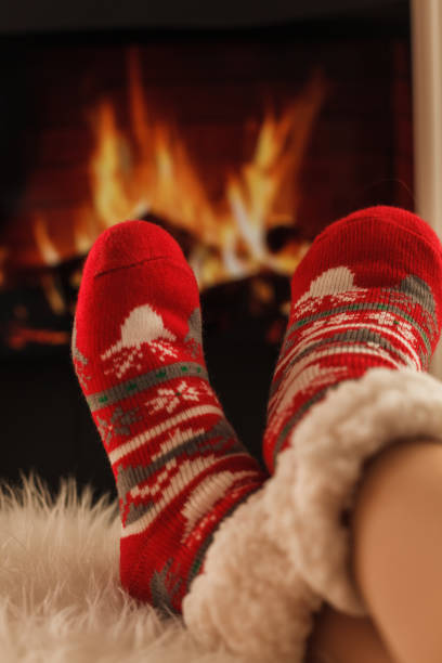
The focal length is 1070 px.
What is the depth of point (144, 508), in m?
0.611
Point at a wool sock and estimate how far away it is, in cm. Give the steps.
Pixel: (157, 410)
Opposite edges: (128, 221), (180, 608)
Span in the image = √((180 - 128)² + (608 - 221)²) = 390 px
Real span ≈ 24.0 cm
Distance from the camera = focal length · real span / span in the image = 1070 · 24.0 / 390 = 65.8 cm
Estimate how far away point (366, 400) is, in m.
0.481
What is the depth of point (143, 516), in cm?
61.0
